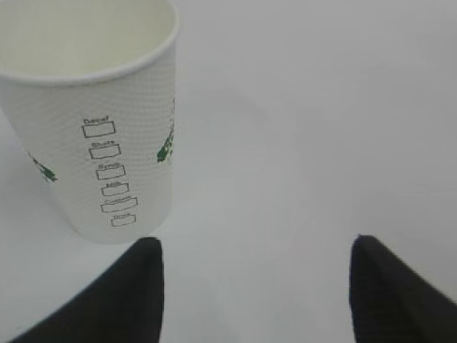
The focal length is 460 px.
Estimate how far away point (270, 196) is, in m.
0.279
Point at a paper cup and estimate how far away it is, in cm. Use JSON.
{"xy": [90, 109], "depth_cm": 17.6}
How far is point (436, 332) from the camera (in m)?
0.075
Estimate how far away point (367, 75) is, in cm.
37.8
